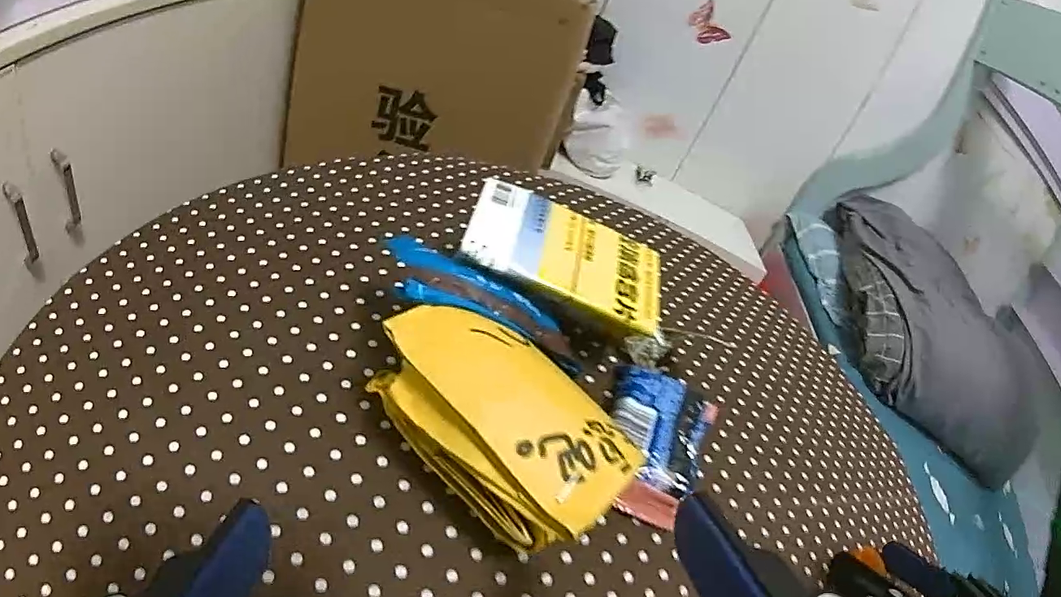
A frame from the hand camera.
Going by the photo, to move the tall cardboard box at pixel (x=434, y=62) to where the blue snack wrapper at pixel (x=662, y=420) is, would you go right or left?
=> right
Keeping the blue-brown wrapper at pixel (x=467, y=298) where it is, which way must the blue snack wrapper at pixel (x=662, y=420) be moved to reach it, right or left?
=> left
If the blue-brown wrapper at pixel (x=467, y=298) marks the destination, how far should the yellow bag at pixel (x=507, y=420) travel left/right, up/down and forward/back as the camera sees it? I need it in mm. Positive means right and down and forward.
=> -12, -40, 29
